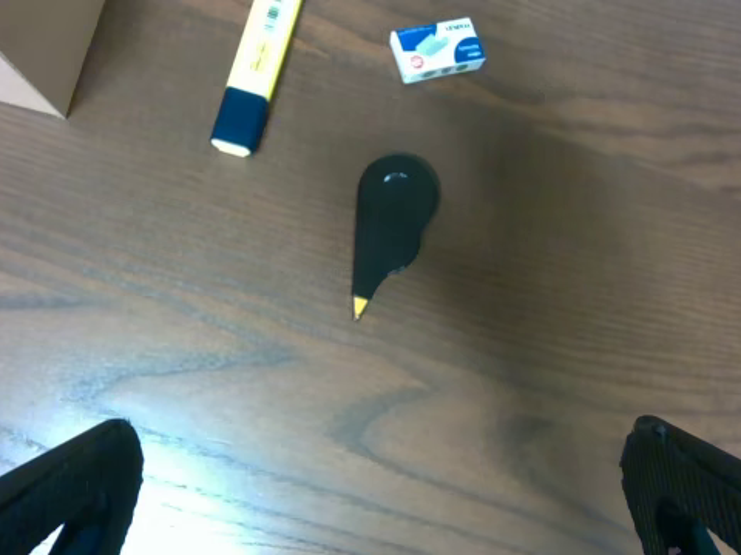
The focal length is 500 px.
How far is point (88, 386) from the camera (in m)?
0.260
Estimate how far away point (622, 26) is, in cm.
35.4
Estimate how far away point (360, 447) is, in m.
0.282
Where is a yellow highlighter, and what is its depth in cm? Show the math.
Position in the image: (241, 122)
Opposite edges: (234, 67), (275, 80)
Span in the image = sqrt((275 - 234)^2 + (80 - 67)^2) = 43 px
Physical span ≈ 2.4 cm
Distance from the camera = focal length * physical span / span in the image = 500 * 2.4 / 43 = 27.9 cm
